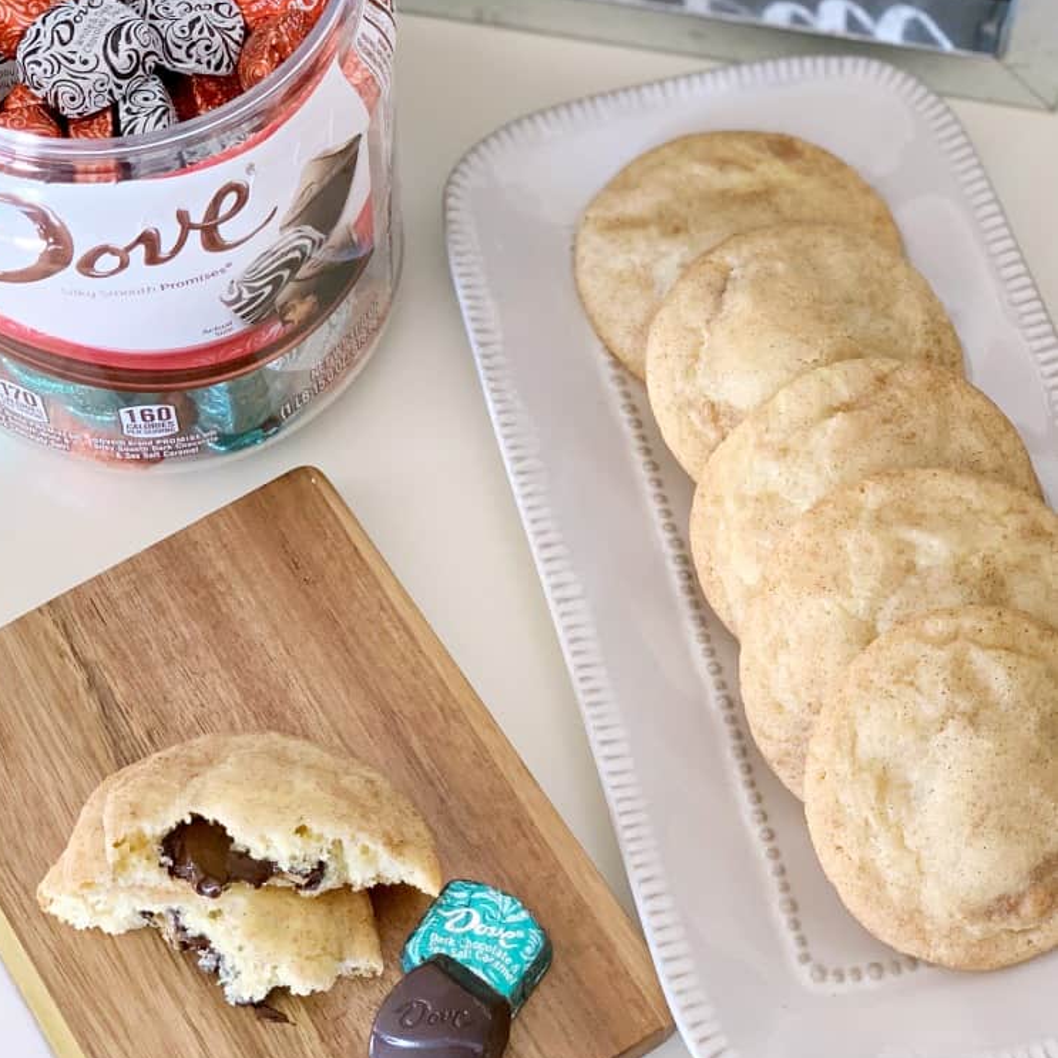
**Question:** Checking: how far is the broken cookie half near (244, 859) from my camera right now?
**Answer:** 0.625 metres

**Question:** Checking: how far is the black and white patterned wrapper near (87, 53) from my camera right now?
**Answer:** 0.636 metres

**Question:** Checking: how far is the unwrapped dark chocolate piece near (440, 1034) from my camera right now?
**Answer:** 0.617 metres

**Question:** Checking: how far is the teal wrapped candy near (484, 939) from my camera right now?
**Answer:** 0.632 metres

